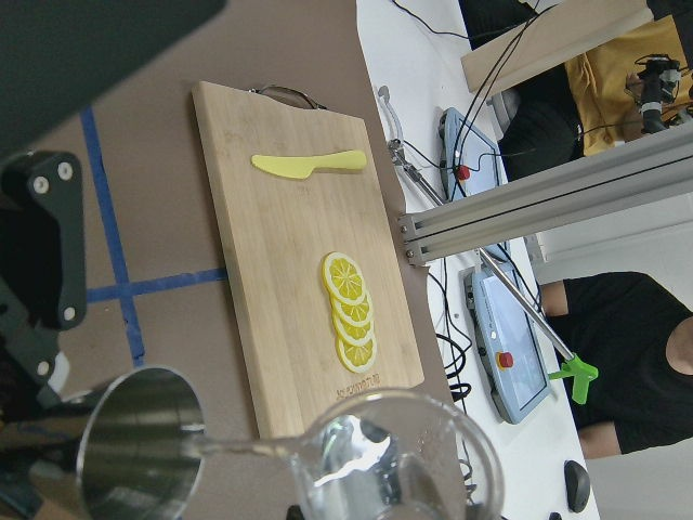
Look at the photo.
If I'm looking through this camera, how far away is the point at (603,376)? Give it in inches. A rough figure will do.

Around 52 in.

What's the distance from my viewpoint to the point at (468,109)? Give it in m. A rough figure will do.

Around 1.20 m.

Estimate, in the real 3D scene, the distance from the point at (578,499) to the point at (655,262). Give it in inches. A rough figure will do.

Around 56 in.

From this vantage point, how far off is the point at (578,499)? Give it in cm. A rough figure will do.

Around 110 cm.

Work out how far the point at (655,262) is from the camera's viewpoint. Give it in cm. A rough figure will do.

Around 216 cm.

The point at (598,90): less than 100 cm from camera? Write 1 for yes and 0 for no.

0

